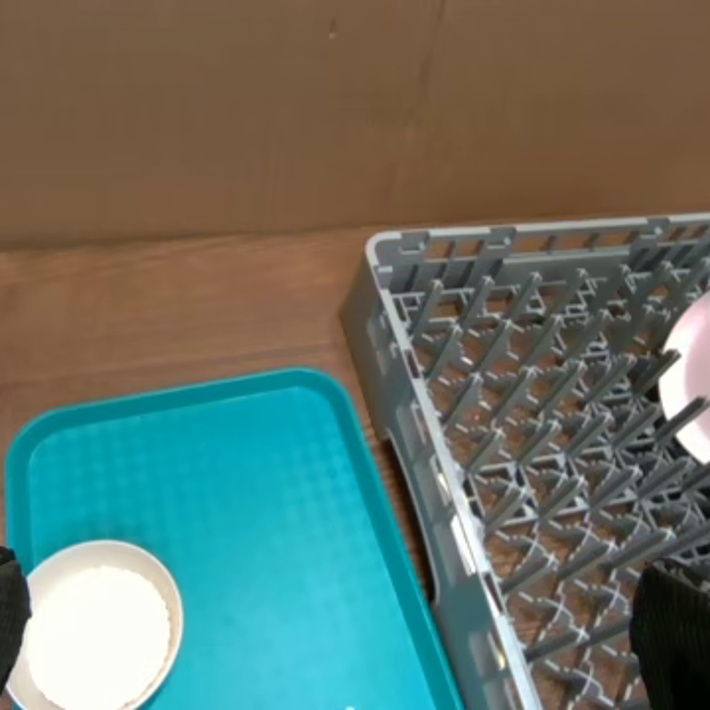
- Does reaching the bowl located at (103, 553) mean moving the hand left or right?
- left
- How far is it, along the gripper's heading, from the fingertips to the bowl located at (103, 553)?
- 11.4 in
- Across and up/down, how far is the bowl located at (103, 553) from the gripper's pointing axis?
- 6.6 in to the left / 10.5 in down
